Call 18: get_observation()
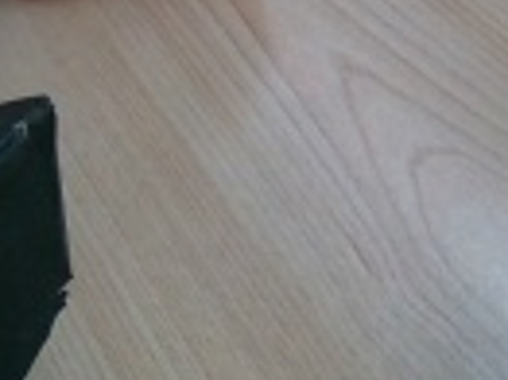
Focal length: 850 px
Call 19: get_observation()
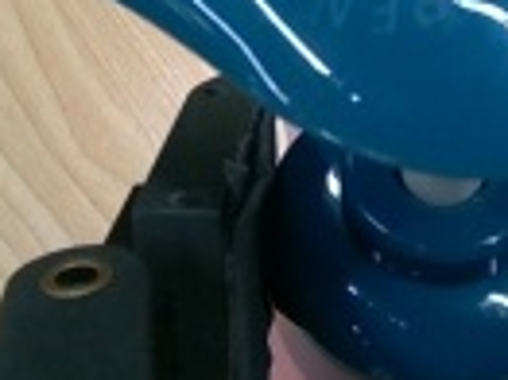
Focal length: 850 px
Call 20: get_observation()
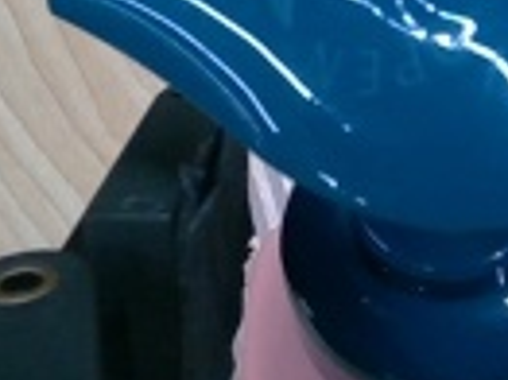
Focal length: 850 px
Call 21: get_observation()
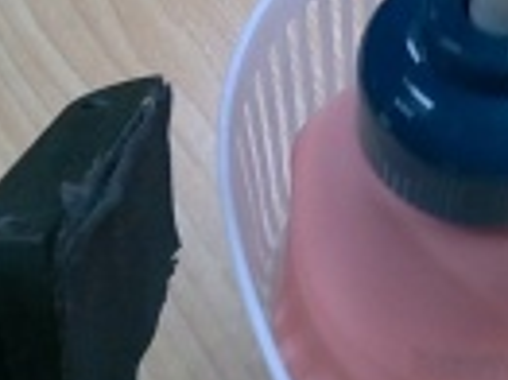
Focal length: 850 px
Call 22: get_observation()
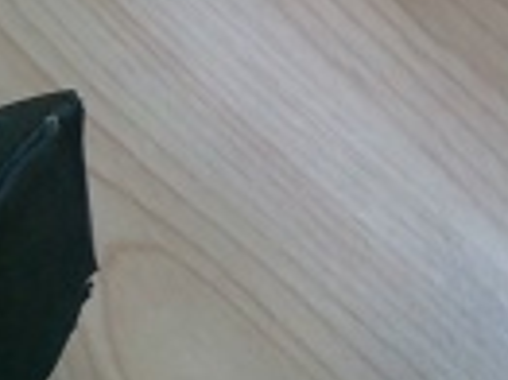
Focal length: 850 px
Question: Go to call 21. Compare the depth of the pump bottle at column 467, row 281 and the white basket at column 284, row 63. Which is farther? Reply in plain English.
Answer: Between the pump bottle at column 467, row 281 and the white basket at column 284, row 63, the one lying at greater depth is the white basket.

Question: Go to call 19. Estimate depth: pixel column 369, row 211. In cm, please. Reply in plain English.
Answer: The photo places pixel column 369, row 211 at a depth of 8 cm.

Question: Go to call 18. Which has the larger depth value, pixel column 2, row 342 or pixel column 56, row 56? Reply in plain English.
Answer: Of pixel column 2, row 342 and pixel column 56, row 56, the one with the larger depth is pixel column 56, row 56.

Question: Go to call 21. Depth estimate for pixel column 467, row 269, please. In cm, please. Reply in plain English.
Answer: From the look of it, pixel column 467, row 269 is 12 cm from the camera.

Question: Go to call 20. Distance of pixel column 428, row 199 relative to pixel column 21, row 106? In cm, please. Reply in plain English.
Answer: The estimated distance from pixel column 428, row 199 to pixel column 21, row 106 is 24 cm.

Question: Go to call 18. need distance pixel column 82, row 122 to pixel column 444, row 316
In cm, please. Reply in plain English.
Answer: The distance separating pixel column 82, row 122 and pixel column 444, row 316 is roughly 9 cm.

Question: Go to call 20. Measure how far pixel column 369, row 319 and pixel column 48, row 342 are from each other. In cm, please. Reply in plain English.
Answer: The real-world distance between pixel column 369, row 319 and pixel column 48, row 342 is approximately 3 cm.

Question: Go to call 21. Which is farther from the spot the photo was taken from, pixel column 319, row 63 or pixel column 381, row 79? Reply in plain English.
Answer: Of pixel column 319, row 63 and pixel column 381, row 79, the one with the larger depth is pixel column 319, row 63.

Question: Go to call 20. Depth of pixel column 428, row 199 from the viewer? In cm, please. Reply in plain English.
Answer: From the lens, pixel column 428, row 199 is about 6 cm away.

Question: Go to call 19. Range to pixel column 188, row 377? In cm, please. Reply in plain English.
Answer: From the lens, pixel column 188, row 377 is about 8 cm away.

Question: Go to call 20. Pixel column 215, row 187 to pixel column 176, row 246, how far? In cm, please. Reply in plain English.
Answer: distance from pixel column 215, row 187 to pixel column 176, row 246 is roughly 1 cm

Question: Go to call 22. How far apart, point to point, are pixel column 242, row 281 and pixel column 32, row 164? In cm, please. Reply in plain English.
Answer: A string stretched from pixel column 242, row 281 to pixel column 32, row 164 would measure 8 cm.

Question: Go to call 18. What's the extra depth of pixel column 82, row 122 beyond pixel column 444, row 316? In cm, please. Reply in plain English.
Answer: Pixel column 82, row 122 sits deeper in the scene than pixel column 444, row 316, by 4 cm.

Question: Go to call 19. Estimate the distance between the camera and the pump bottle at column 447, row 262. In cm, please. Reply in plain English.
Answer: The depth at the pump bottle at column 447, row 262 is 8 cm.

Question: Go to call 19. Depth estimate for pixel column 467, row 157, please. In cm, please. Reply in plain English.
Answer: The camera's distance to pixel column 467, row 157 comes out to 6 cm.

